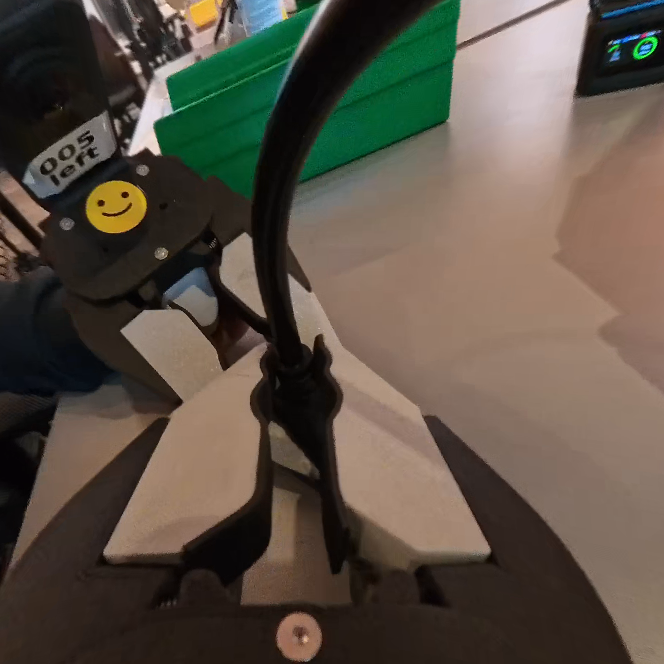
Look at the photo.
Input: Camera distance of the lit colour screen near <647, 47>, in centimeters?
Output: Roughly 34.4 centimeters from the viewpoint.
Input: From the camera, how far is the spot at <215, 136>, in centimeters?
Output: The spot at <215, 136> sits about 36.1 centimeters away.
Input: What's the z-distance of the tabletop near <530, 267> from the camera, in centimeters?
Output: It's 24.6 centimeters away.
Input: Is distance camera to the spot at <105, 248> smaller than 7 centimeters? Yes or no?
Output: no
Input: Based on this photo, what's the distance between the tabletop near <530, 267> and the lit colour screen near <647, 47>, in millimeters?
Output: About 236 millimeters.
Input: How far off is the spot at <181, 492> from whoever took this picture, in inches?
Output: 2.7 inches or so.
